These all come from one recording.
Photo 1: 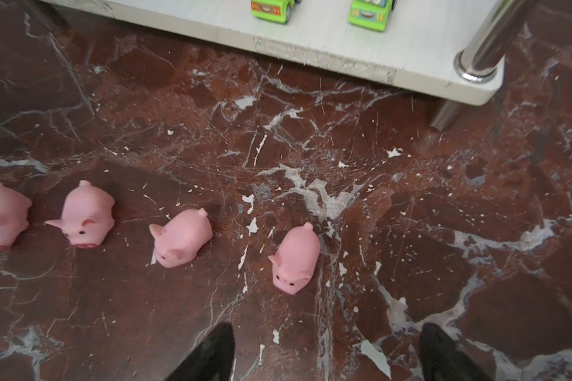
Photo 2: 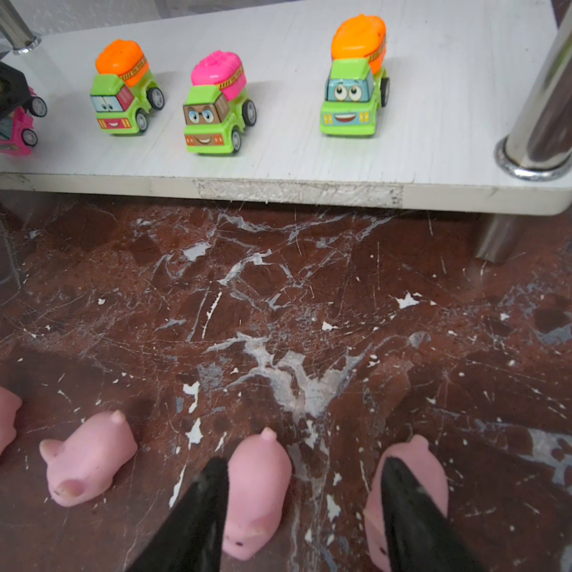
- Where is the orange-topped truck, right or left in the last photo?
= left
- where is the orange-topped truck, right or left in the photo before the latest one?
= right
